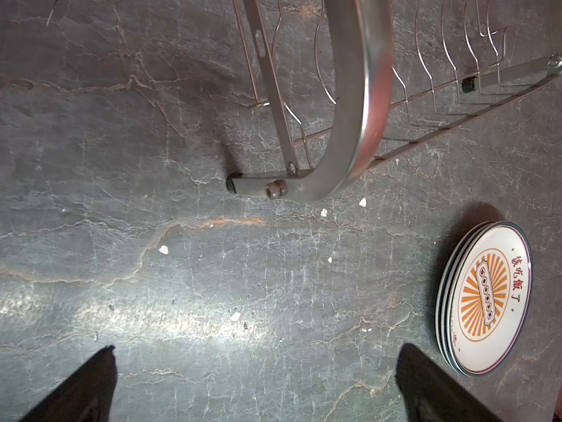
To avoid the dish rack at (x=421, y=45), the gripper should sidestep left.
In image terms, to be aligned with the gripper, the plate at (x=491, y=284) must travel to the left.
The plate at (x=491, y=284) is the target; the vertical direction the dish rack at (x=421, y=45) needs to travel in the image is down.
